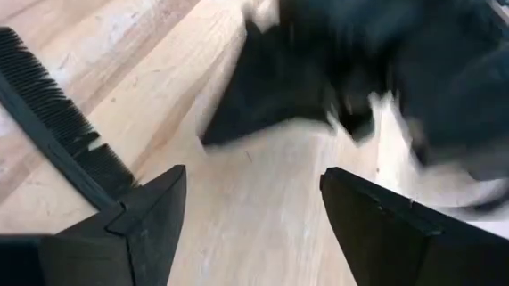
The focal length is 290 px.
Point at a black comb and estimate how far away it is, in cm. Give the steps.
Location: (14, 75)
Endpoints: (23, 130), (65, 96)
Size in the image = sqrt((65 - 23)^2 + (130 - 96)^2) = 54 px
Physical size: about 2.8 cm
Distance from the camera = focal length * physical size / size in the image = 290 * 2.8 / 54 = 15.0 cm
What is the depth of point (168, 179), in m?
0.09
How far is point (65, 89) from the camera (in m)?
0.16
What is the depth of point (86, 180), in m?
0.15
